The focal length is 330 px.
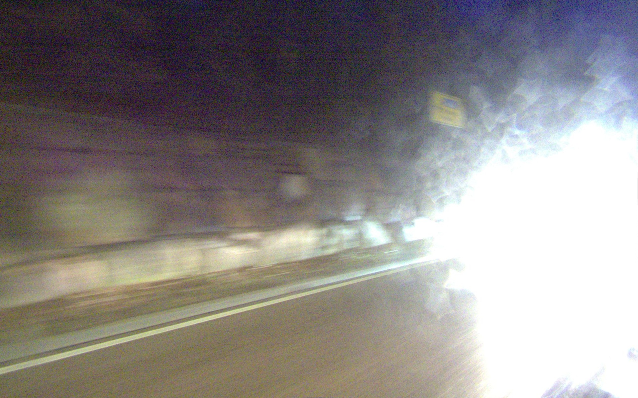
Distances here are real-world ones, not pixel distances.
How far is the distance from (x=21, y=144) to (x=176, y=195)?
1.94 m

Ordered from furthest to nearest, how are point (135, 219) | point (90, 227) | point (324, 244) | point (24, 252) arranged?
point (324, 244) > point (135, 219) > point (90, 227) > point (24, 252)

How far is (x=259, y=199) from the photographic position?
6178mm

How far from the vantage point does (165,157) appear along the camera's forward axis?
5.16 metres

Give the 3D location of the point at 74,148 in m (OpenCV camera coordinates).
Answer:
(-3.27, -0.62, 4.49)

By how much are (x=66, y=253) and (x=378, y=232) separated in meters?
6.18

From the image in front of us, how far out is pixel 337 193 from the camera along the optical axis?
24.4ft

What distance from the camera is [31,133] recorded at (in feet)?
13.7

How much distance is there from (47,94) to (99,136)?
4.18 m

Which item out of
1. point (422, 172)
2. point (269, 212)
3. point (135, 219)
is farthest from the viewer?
point (422, 172)

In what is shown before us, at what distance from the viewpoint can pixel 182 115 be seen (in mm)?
9145

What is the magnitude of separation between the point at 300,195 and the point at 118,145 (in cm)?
337

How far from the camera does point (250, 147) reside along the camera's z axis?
630cm

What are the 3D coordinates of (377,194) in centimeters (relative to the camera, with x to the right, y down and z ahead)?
(161, -2, 843)

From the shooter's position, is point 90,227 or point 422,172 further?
point 422,172

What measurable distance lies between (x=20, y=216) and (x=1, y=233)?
25 centimetres

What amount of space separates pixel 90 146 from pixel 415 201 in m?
7.70

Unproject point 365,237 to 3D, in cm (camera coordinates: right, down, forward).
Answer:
(119, 96, 780)

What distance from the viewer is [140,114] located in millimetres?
8374

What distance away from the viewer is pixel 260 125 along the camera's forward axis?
10547 millimetres

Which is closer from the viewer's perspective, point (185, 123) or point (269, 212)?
point (269, 212)

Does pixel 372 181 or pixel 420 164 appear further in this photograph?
pixel 420 164

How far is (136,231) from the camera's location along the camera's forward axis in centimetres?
477
